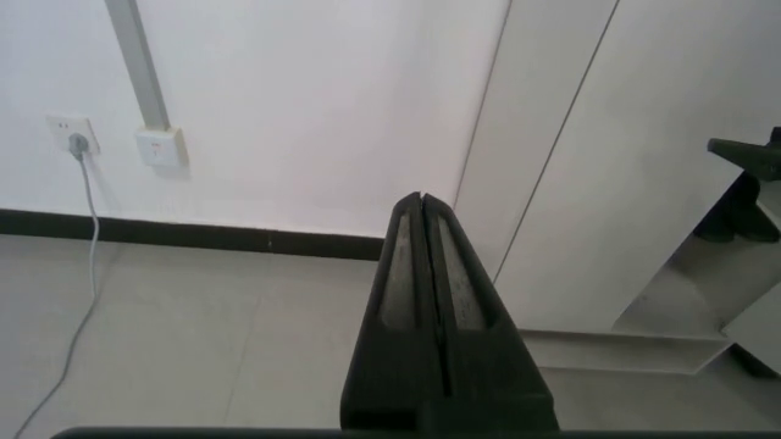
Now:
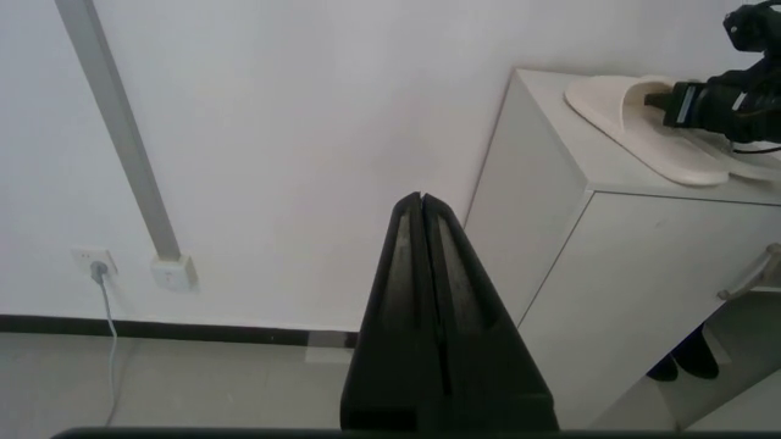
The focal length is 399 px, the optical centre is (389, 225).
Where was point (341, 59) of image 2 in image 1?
out of view
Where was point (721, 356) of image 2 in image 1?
out of view
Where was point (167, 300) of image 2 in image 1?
[155, 191]
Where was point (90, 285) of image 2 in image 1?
[69, 167]
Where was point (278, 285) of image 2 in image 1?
[279, 171]
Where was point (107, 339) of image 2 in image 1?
[89, 238]
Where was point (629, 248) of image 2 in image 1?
out of view
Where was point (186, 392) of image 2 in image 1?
[174, 296]
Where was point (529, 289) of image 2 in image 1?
[580, 51]
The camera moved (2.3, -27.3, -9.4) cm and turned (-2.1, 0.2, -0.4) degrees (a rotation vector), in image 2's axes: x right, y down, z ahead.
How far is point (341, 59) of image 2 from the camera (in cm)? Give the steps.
Match in image 1: out of view, so can't triangulate
Depth ≈ 58.0 cm
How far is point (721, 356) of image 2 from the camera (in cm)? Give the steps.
Match in image 1: out of view, so can't triangulate
Depth ≈ 75.3 cm
